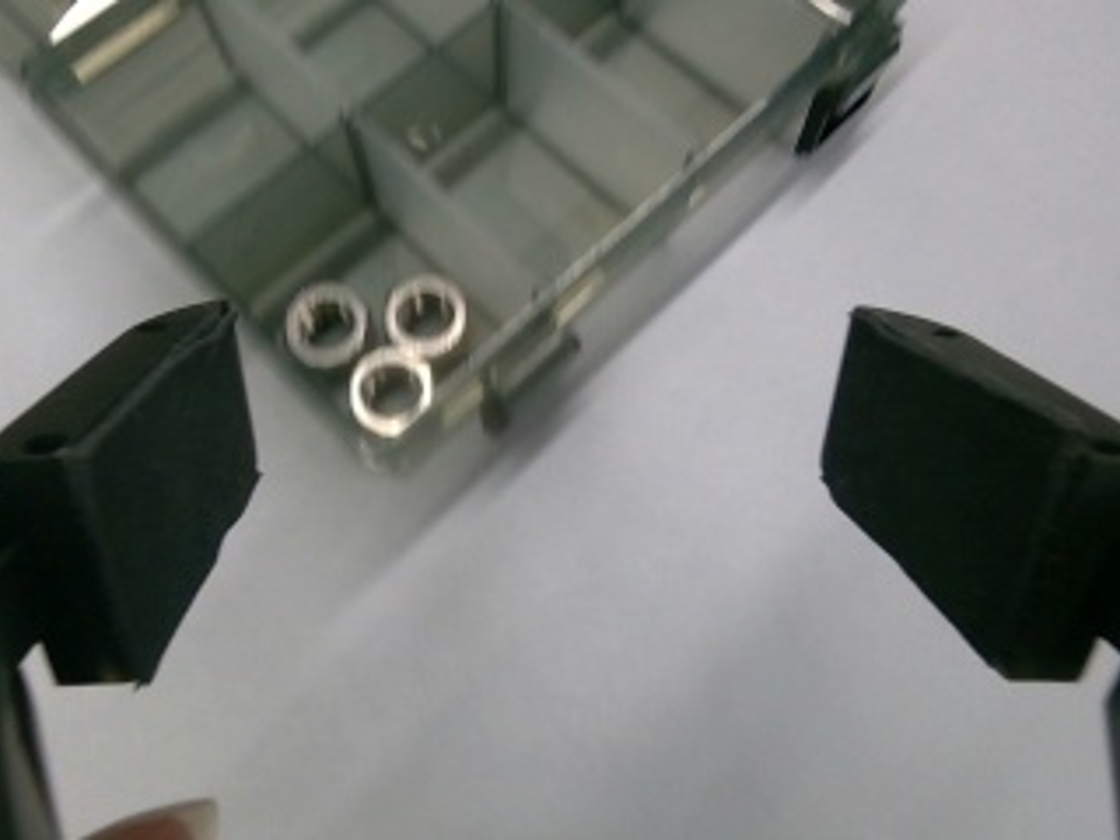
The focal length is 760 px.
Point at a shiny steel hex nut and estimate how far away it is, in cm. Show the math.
Location: (323, 313)
Edge pixels: (325, 285), (325, 369)
Apparent size = 369 − 285 = 84 px
Real size ≈ 2.1 cm
Distance from the camera = focal length × real size / apparent size = 760 × 2.1 / 84 = 19.0 cm
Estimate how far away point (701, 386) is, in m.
0.196
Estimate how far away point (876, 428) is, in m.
0.093
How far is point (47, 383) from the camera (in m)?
0.197
